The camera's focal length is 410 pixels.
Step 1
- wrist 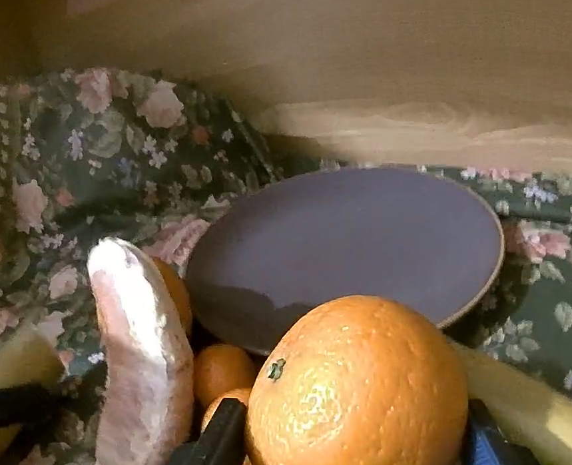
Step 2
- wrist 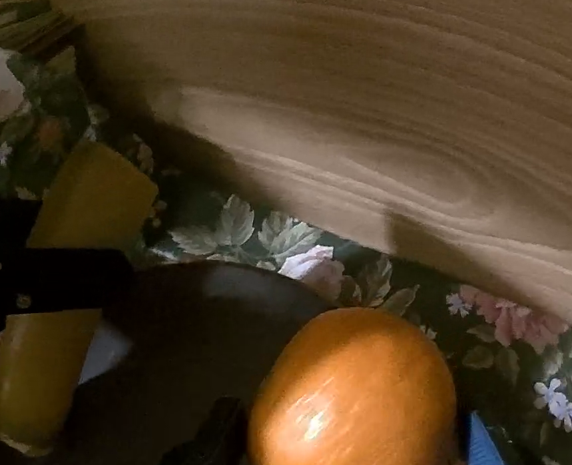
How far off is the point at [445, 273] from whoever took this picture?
roughly 19.9 cm
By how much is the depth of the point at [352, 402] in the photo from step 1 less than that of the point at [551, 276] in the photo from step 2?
9.1 cm
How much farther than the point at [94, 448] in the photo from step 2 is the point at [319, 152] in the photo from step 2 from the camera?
roughly 7.3 cm
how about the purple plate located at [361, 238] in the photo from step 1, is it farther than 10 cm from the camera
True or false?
true
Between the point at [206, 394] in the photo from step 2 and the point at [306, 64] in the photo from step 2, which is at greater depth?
the point at [306, 64] in the photo from step 2
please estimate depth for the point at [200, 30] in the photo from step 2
roughly 19.6 cm
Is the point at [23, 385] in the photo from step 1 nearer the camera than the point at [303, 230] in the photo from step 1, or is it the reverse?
the point at [23, 385] in the photo from step 1
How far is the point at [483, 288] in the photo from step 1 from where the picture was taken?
roughly 17.7 cm
